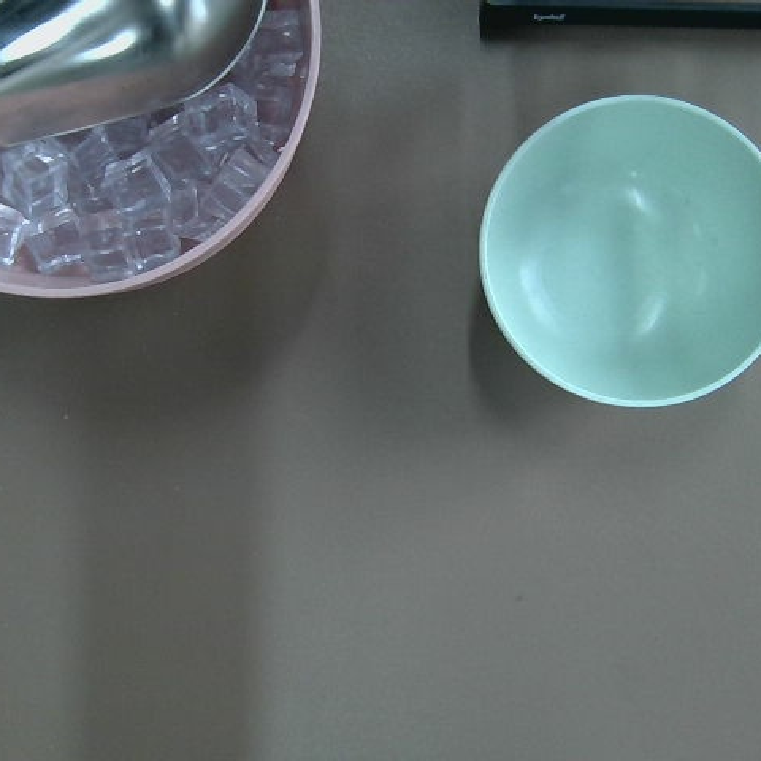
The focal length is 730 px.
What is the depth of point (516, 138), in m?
0.37
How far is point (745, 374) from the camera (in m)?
0.36
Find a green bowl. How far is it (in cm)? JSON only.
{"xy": [639, 241], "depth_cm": 35.4}
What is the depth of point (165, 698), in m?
0.36
